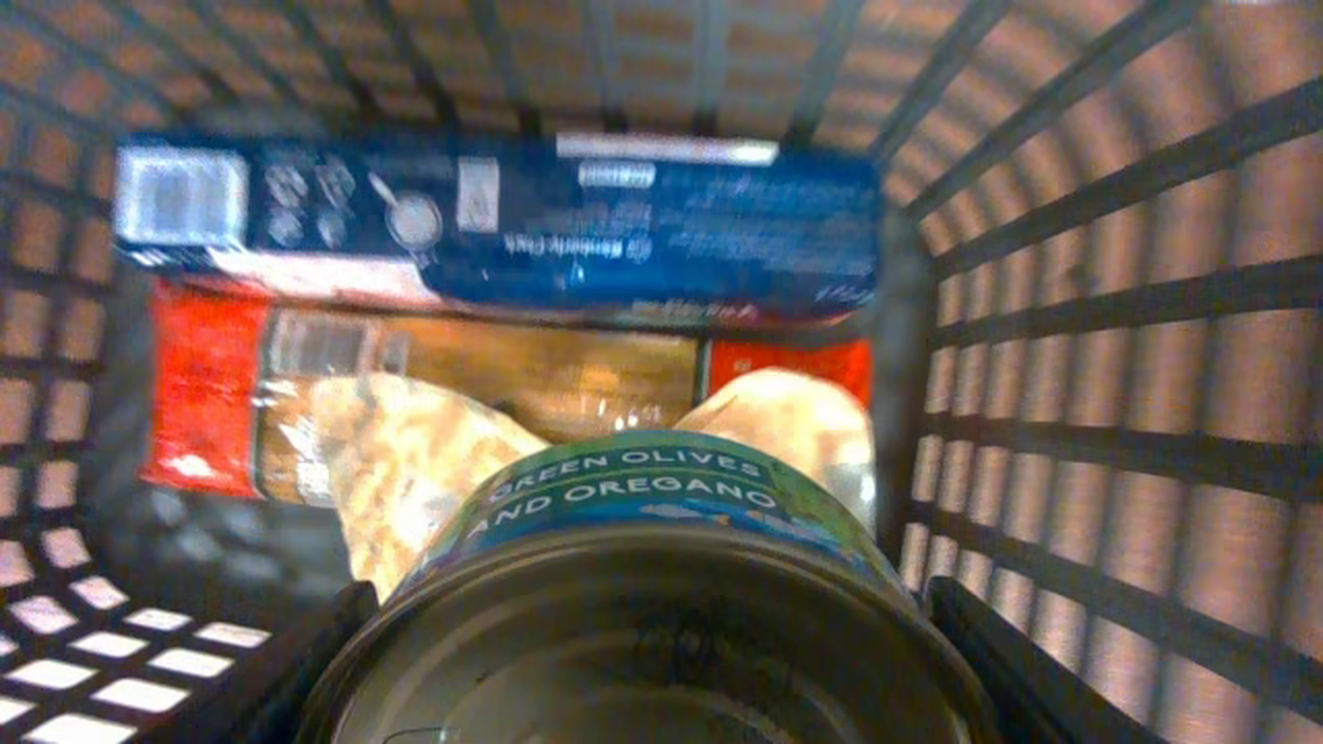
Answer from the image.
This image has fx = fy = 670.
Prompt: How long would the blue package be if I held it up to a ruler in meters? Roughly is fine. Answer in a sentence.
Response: Tip to tip, the blue package measures about 0.26 m.

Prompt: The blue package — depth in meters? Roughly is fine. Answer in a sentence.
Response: As far as I can tell, the blue package is 0.22 m from the camera.

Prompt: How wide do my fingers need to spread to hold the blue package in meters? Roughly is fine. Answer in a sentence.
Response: Measured across, the blue package comes to 0.06 m.

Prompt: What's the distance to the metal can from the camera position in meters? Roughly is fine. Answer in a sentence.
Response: The camera is separated from the metal can by 0.06 m.

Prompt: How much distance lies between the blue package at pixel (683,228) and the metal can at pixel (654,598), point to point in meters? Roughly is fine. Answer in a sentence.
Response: The distance of the blue package at pixel (683,228) from the metal can at pixel (654,598) is about 0.18 m.

